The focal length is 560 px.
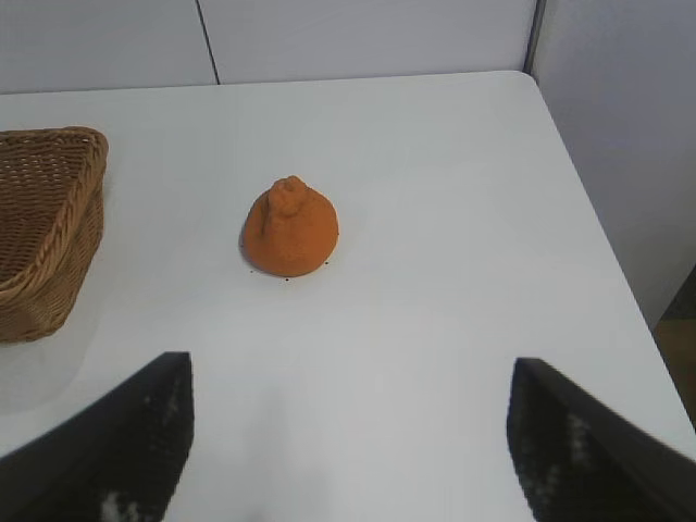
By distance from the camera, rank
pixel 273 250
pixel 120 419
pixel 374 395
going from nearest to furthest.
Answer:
pixel 120 419 < pixel 374 395 < pixel 273 250

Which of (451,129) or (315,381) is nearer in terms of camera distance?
(315,381)

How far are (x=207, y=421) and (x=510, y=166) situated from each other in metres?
0.379

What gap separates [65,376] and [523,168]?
1.477 ft

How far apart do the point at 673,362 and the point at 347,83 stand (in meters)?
0.908

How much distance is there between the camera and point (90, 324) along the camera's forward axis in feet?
1.468

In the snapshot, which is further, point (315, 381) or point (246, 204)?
point (246, 204)

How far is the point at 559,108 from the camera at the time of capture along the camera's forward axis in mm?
713

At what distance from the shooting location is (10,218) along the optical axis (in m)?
0.517

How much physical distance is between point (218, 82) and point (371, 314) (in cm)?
41.5

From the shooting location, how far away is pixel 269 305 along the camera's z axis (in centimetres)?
45.4

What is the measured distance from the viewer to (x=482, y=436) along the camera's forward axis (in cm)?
36.9

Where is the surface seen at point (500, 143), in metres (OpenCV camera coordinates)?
(0.160, -0.114, 0.599)

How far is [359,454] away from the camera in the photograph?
364 mm

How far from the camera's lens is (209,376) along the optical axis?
40.9 centimetres

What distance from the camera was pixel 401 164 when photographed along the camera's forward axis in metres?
0.579

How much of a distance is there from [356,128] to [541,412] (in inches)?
21.63

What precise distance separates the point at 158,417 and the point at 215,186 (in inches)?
19.09

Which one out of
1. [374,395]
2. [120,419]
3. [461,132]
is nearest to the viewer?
[120,419]

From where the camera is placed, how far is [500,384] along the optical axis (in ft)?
1.298

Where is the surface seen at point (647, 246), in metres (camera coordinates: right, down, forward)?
(0.482, -0.004, 0.916)

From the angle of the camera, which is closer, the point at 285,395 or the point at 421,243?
the point at 285,395

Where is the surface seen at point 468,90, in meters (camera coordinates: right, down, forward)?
(0.141, -0.192, 0.677)
